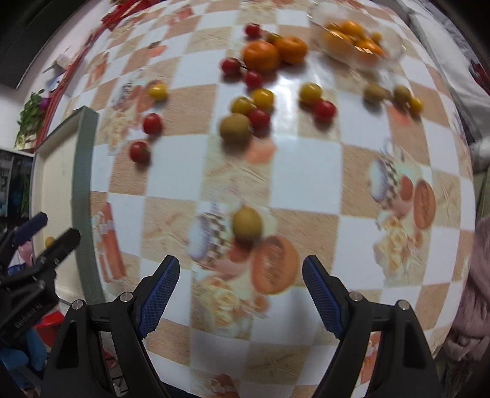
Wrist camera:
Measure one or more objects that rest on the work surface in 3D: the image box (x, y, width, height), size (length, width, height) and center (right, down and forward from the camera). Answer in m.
1. red cherry tomato: [314, 100, 23, 22]; [0.020, 0.018, 0.018]; [0.073, -0.079, 0.150] m
2. red cherry tomato: [248, 108, 22, 22]; [0.018, 0.017, 0.017]; [0.013, -0.069, 0.159] m
3. red cherry tomato: [244, 71, 19, 19]; [0.018, 0.017, 0.017]; [0.010, -0.118, 0.164] m
4. red cherry tomato: [221, 58, 20, 18]; [0.018, 0.017, 0.020]; [-0.012, -0.142, 0.169] m
5. red cherry tomato: [129, 141, 21, 23]; [0.019, 0.019, 0.018]; [-0.108, -0.050, 0.174] m
6. red cherry tomato: [143, 113, 20, 22]; [0.020, 0.018, 0.018]; [-0.097, -0.081, 0.176] m

